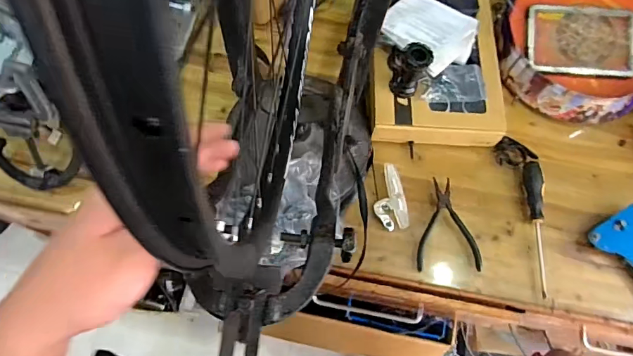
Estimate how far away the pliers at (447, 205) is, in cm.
70.1
